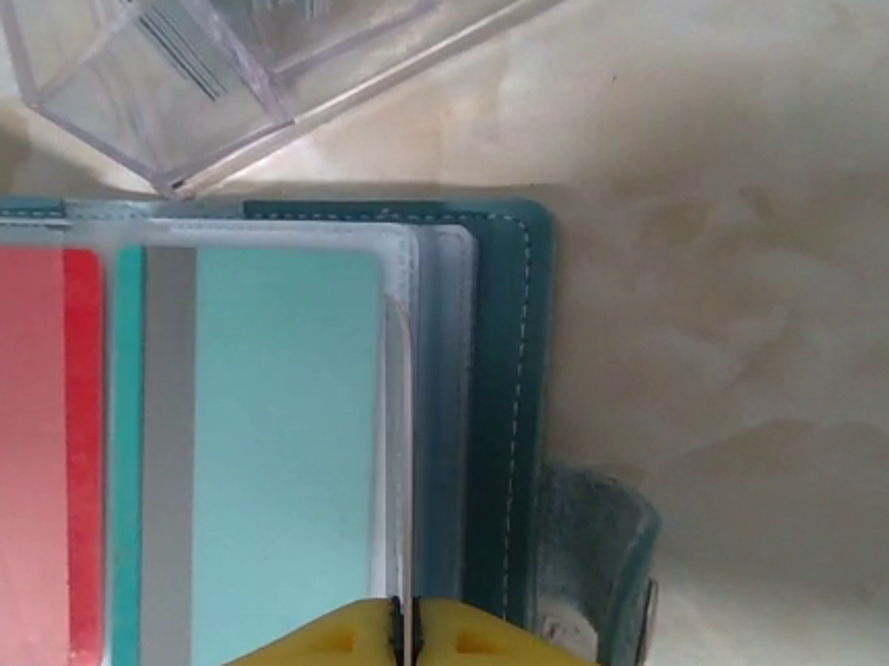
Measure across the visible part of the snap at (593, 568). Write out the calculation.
Actual size ≈ 1.7 cm
Endpoints: (538, 565), (651, 572)
Apparent size = √((651 - 538)² + (572 - 565)²) = 113 px
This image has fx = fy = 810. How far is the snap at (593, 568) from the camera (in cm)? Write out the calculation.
Distance = focal length × actual size / apparent size = 810 × 1.7 / 113 = 12.2 cm
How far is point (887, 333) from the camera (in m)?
0.11
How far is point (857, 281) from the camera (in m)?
0.11
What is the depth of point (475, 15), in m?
0.13
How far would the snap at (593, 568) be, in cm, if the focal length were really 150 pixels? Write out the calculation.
Distance = focal length × actual size / apparent size = 150 × 1.7 / 113 = 2.3 cm
